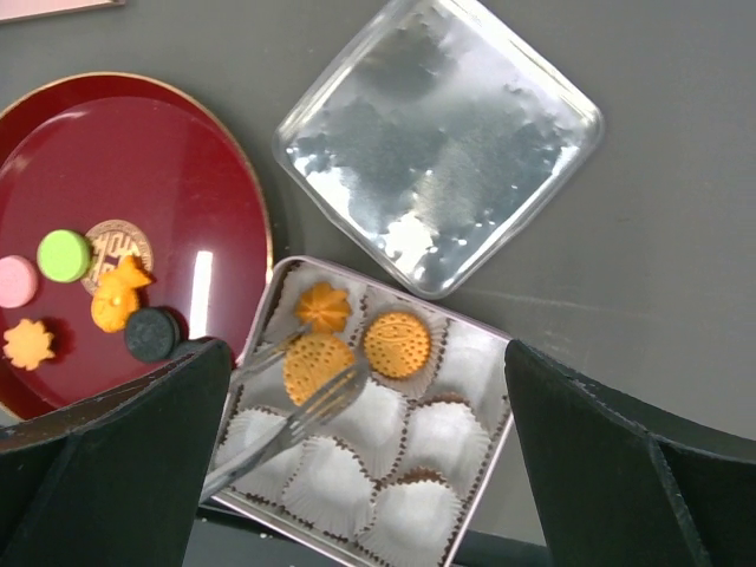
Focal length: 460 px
For the round green cookie to line up with the gripper, a person would need to move it in this view to the right.
To line the red plate at pixel <103, 147> up with the gripper, the robot's other arm would have to move it in this image to the right.
The way the red plate at pixel <103, 147> must go, vertically in the frame, to land at the round green cookie is down.
